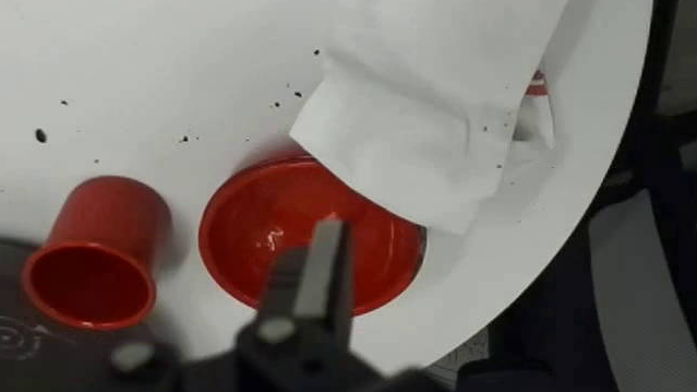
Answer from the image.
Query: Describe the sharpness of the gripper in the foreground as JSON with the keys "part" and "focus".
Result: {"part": "gripper", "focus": "blurry"}
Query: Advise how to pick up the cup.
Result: Grip it gently by its sides.
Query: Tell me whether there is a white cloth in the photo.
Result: Yes, a white cloth is lying on the table.
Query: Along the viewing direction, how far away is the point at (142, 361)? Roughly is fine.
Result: Approximately 11cm
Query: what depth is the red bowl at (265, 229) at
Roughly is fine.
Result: Approximately 63cm
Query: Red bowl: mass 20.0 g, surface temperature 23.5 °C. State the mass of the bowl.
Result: 20.0 g
